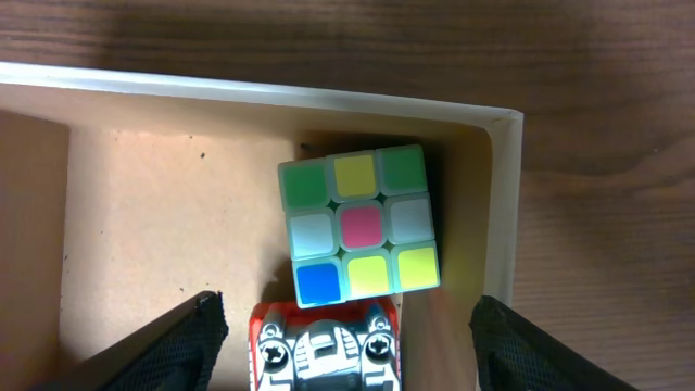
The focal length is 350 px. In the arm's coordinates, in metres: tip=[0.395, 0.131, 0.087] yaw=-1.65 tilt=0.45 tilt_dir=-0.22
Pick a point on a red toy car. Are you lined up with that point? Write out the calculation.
Red toy car: pixel (325, 349)
Where the gripper would land: (337, 288)
Error right in the image: about -0.004 m
Error up in the image: about -0.023 m
Image right, in the arm's axes = (cos(yaw), sin(yaw)) = (cos(-1.65), sin(-1.65)) = (-0.079, -0.997)
Image up, in the arm's axes = (-sin(yaw), cos(yaw)) = (0.997, -0.079)
Move = error right * image right + error up * image up = -0.004 * (-0.079, -0.997) + (-0.023) * (0.997, -0.079) = (-0.023, 0.006) m
Target = tip + move = (0.395, 0.131) + (-0.023, 0.006) = (0.372, 0.137) m
Length of the move = sqrt((-0.023)^2 + 0.006^2) = 0.024 m
Lined up (within 0.02 m)? 0.024 >= 0.02, so no
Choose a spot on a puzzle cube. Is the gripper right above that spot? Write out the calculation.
Puzzle cube: pixel (361, 234)
Where the gripper would land: (337, 288)
Error right in the image: about 0.009 m
Error up in the image: about 0.021 m
Image right, in the arm's axes = (cos(yaw), sin(yaw)) = (cos(-1.65), sin(-1.65)) = (-0.079, -0.997)
Image up, in the arm's axes = (-sin(yaw), cos(yaw)) = (0.997, -0.079)
Move = error right * image right + error up * image up = 0.009 * (-0.079, -0.997) + 0.021 * (0.997, -0.079) = (0.020, -0.011) m
Target = tip + move = (0.395, 0.131) + (0.020, -0.011) = (0.415, 0.120) m
Length of the move = sqrt(0.020^2 + (-0.011)^2) = 0.023 m
Lined up (within 0.02 m)? 0.023 >= 0.02, so no
